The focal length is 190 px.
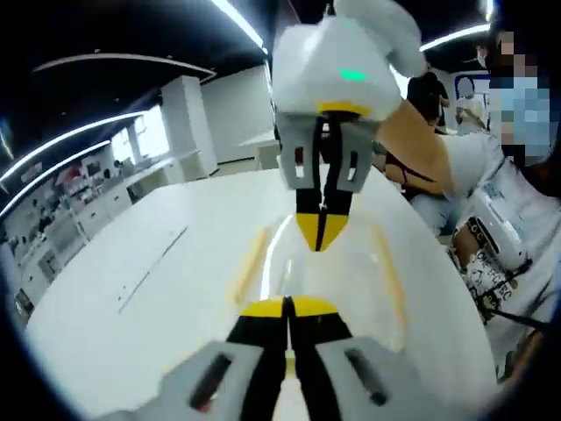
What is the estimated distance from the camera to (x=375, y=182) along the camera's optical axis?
52.3 cm

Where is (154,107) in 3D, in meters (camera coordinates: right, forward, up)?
(-3.791, 3.766, 2.978)

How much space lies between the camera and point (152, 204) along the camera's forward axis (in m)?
0.700

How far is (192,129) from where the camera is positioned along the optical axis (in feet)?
11.080

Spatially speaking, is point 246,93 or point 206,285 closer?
point 206,285

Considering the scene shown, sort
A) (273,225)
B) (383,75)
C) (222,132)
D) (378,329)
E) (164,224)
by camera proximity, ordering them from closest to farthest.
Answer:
(383,75) < (378,329) < (273,225) < (164,224) < (222,132)

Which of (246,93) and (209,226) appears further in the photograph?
(246,93)

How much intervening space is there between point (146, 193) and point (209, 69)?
3170 millimetres

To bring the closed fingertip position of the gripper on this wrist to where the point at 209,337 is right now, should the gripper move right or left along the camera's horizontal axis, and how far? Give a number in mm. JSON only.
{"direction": "left", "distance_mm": 94}

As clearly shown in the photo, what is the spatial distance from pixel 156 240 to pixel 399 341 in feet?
1.823

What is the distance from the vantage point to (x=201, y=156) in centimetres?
368.2

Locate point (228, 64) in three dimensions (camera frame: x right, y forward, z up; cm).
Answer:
(-134.7, 324.9, 346.2)

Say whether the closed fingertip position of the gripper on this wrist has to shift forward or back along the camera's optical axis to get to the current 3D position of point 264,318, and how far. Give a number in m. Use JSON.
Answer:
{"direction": "back", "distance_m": 0.047}

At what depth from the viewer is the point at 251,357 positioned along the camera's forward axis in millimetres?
49

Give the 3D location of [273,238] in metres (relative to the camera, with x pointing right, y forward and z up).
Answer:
(-0.023, 0.361, -0.056)

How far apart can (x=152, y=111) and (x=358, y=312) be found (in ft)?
20.316

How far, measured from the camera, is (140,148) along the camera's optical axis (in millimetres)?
4299

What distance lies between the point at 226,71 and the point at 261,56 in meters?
1.018

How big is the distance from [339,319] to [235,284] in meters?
0.225

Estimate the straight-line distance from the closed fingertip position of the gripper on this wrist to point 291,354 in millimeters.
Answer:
111

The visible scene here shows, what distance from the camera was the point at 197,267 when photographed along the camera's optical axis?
0.310 m

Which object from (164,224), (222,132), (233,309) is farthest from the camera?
(222,132)

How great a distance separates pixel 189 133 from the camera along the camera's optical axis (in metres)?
3.419

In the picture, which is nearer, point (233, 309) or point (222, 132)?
point (233, 309)

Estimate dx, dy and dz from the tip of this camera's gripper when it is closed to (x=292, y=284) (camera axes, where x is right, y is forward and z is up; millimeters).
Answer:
(13, 128, -58)

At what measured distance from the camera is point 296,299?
10.2cm

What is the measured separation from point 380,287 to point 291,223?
232 millimetres
